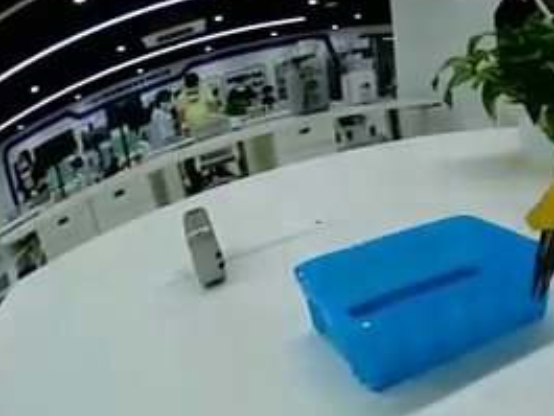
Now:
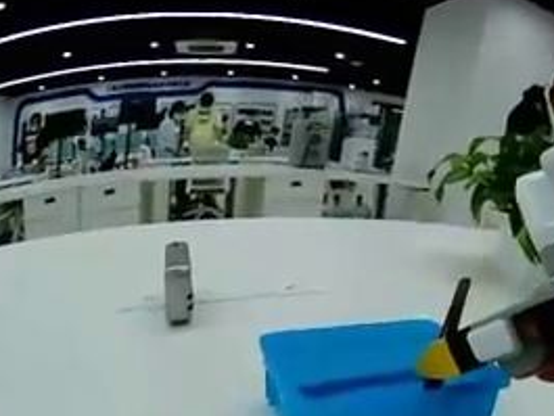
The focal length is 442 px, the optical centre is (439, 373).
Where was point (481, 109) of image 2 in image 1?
[469, 16]
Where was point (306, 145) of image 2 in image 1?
[304, 92]
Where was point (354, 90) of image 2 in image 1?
[338, 30]
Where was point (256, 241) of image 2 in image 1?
[275, 188]
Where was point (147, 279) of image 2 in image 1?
[174, 255]
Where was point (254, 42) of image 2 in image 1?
[221, 14]
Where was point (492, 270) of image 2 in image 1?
[521, 162]
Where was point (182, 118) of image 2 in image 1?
[172, 104]
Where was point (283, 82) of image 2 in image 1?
[263, 42]
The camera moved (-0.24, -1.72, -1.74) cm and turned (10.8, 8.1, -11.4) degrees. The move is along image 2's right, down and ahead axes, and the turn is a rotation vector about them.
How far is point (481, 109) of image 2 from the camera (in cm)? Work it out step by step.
In image 1: (469, 16)
Lens distortion: too large to triangulate
Depth by eye: about 250.9 cm
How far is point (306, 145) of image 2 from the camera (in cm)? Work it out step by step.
In image 1: (304, 92)
Lens distortion: too large to triangulate
Depth by eye: about 273.8 cm
